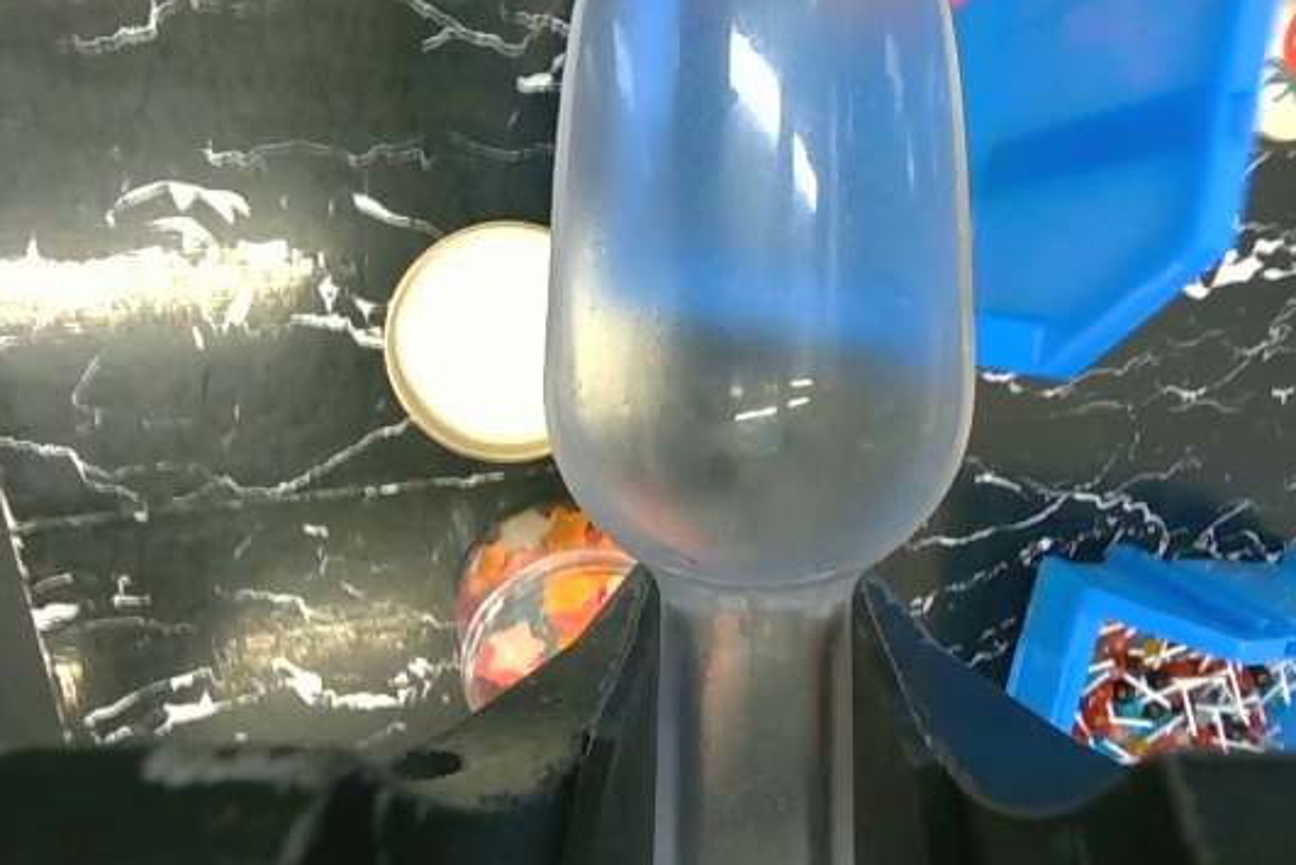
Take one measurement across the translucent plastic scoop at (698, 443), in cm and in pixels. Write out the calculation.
True size ≈ 5.4 cm
Endpoints: (554, 443), (963, 443)
Size in pixels = 963 - 554 = 409 px
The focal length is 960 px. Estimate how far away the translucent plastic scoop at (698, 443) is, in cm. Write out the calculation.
Depth = focal length × true size / size in pixels = 960 × 5.4 / 409 = 12.7 cm
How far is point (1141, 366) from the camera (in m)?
0.471
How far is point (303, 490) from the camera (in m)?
0.340
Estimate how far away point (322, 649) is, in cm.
36.0
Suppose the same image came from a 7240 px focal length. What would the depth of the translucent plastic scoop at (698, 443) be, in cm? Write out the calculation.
Depth = focal length × true size / size in pixels = 7240 × 5.4 / 409 = 95.6 cm
